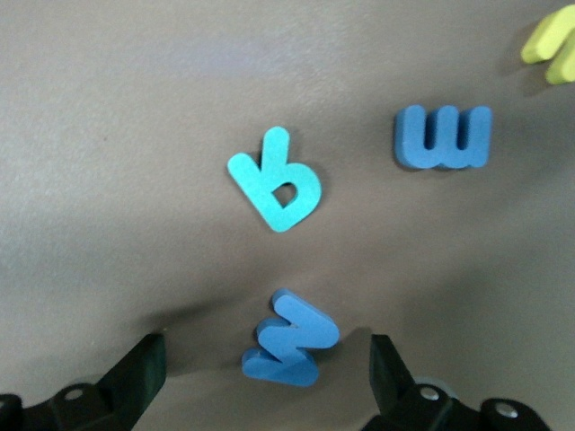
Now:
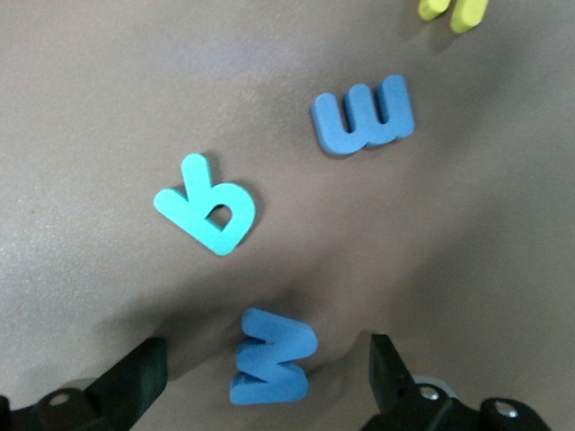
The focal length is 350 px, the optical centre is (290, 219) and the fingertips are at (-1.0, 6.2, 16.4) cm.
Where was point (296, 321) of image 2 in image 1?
[322, 311]
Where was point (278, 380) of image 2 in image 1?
[292, 363]
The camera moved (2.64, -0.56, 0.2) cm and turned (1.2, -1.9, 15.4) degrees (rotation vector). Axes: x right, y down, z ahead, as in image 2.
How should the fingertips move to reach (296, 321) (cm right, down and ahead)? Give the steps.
Match in image 1: (322, 311)
Lens distortion: small
Without the rotation = (322, 311) rotated by (-1.2, 1.9, -15.4) degrees = (358, 306)
Shift in x = 358 - 296 = 62 px
Pixels from centre = 358 - 290 = 68 px
Depth = (focal length * move right - pixels from centre * move ahead) / shift = (350 * 2.64 - 68 * 0.2) / 62 = (924 - 13.6) / 62 = 910.4 / 62 = 14.7 cm
Right of the camera = (x - centre x) * depth / focal length = (296 - 290) * 14.7 / 350 = 0.3 cm
Down from the camera = (y - centre y) * depth / focal length = (321 - 219) * 14.7 / 350 = 4.3 cm
From the fingertips = (right, down, depth) - fingertips = (0.3, 4.3, 14.7) - (-1.0, 6.2, 16.4) = (1.3, -1.9, -1.7) cm
Is that point where the fingertips would close? no
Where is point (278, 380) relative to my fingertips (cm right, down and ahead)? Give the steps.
Match in image 1: (292, 363)
Lens distortion: small
Without the rotation = (292, 363) rotated by (-1.2, 1.9, -15.4) degrees = (343, 365)
Shift in x = 343 - 278 = 65 px
Pixels from centre = 343 - 290 = 53 px
Depth = (focal length * move right - pixels from centre * move ahead) / shift = (350 * 2.64 - 53 * 0.2) / 65 = (924 - 10.6) / 65 = 913.4 / 65 = 14.1 cm
Right of the camera = (x - centre x) * depth / focal length = (278 - 290) * 14.1 / 350 = -0.5 cm
Down from the camera = (y - centre y) * depth / focal length = (380 - 219) * 14.1 / 350 = 6.5 cm
From the fingertips = (right, down, depth) - fingertips = (-0.5, 6.5, 14.1) - (-1.0, 6.2, 16.4) = (0.5, 0.3, -2.3) cm
Is that point where the fingertips would close? yes
